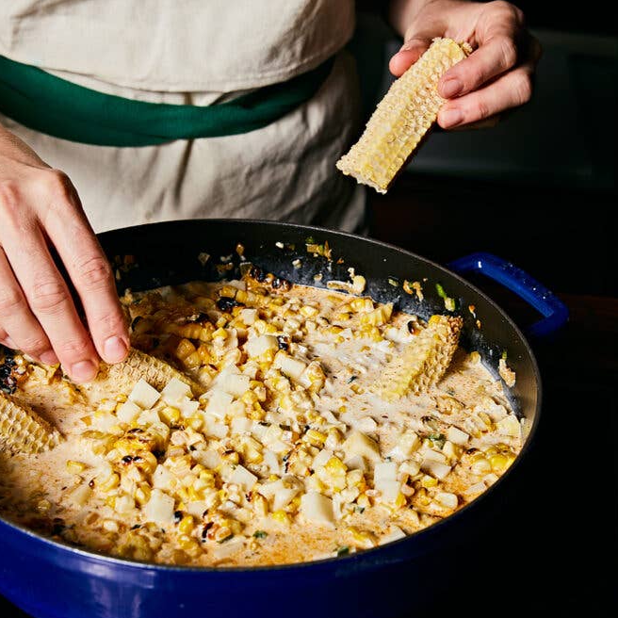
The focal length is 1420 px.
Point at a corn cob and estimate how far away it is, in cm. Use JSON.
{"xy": [401, 118], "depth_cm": 82.4}
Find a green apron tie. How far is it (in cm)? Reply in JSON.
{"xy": [120, 112], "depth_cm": 95.0}
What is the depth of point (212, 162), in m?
0.982
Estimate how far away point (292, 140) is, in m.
0.995
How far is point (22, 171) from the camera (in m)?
0.728
